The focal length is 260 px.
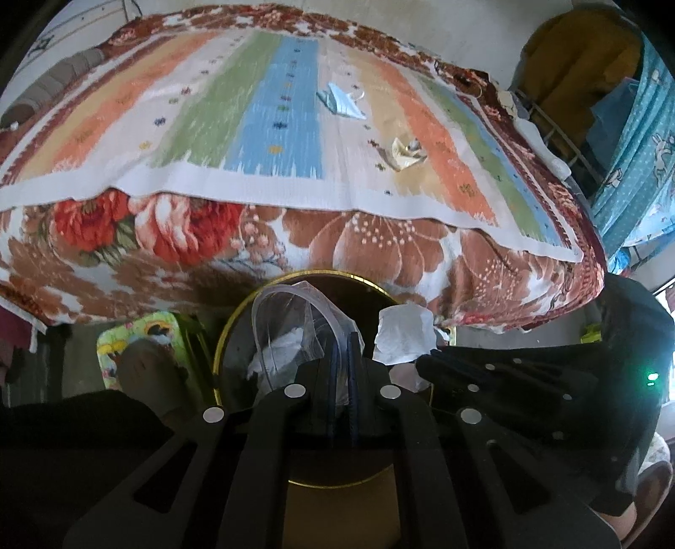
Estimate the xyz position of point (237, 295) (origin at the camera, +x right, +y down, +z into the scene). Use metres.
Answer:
(-0.130, 0.020, 0.304)

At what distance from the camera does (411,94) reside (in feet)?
1.896

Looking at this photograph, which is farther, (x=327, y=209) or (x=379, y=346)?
(x=327, y=209)

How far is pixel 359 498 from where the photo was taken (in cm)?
22.1

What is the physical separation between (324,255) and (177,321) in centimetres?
38.1

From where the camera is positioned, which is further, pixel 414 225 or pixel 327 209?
pixel 414 225

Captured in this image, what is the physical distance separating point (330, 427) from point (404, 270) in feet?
0.860

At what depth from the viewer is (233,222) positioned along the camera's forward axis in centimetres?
23.7

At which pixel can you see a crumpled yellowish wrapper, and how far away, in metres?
(404, 153), 0.337 metres

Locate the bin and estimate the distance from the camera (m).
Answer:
[223,338], 0.233 m

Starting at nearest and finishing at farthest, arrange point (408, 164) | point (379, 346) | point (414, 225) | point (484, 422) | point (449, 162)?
point (484, 422) < point (379, 346) < point (414, 225) < point (408, 164) < point (449, 162)

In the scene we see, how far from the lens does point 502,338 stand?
1024 mm

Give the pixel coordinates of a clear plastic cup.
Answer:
(291,320)

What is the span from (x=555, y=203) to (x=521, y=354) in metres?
0.765

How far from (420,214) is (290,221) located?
15.9cm

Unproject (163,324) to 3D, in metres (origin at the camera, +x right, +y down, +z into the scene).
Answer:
(-0.364, 0.090, 0.432)

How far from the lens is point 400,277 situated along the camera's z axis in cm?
31.8

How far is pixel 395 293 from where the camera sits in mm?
343

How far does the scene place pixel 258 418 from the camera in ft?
0.210

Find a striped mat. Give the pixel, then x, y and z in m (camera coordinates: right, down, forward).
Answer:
(274, 126), at (-0.094, -0.217, 0.313)

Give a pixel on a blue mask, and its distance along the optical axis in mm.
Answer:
(341, 101), 376 mm

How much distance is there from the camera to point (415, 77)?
725 millimetres
